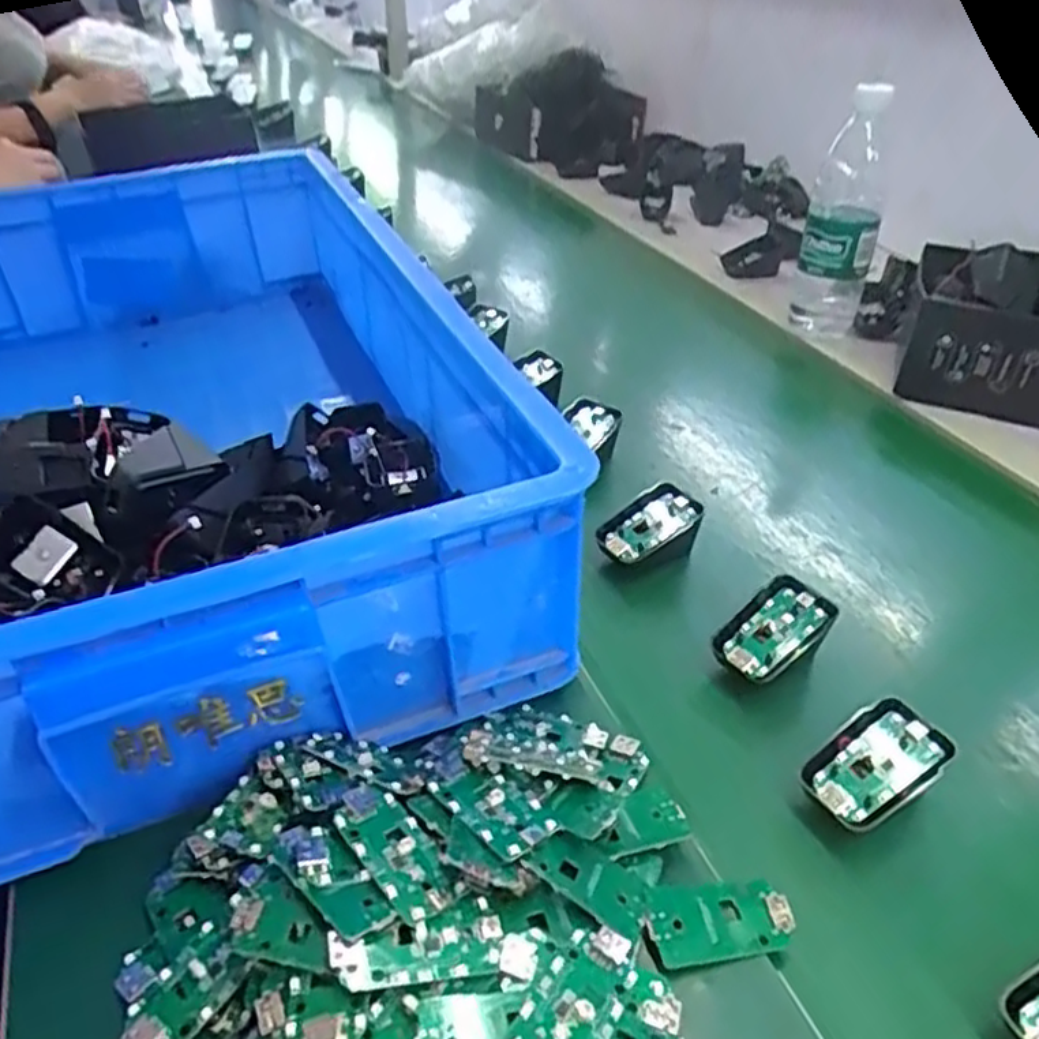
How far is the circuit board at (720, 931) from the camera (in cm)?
36.3
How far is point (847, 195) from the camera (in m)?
0.782
